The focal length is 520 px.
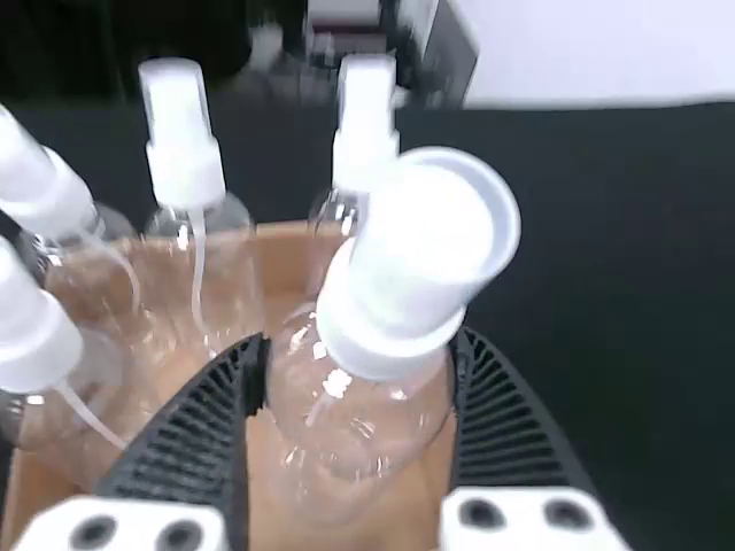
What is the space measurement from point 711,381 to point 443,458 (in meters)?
0.15

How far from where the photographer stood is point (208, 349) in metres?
0.25

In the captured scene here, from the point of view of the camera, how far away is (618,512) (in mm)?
230

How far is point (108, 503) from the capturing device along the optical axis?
0.246 feet

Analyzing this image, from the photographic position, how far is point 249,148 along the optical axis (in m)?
0.35

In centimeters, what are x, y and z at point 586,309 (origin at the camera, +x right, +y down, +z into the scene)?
(12.3, 2.1, 28.6)

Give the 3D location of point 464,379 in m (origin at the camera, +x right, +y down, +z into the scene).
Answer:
(0.022, 0.024, 0.113)

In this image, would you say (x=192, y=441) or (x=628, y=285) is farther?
(x=628, y=285)

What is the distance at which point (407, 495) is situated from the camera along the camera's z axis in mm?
225

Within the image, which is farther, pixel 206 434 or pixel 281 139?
pixel 281 139

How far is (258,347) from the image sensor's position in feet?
0.41

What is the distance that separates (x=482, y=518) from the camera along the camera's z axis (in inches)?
3.08

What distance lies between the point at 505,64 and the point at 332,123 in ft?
2.27

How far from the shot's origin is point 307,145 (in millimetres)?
358

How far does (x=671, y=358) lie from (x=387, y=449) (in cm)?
22.0

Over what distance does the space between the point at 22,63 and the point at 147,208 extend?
556 millimetres

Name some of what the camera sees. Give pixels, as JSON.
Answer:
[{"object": "capped clear bottle", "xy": [402, 276]}]

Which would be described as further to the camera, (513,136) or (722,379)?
(513,136)
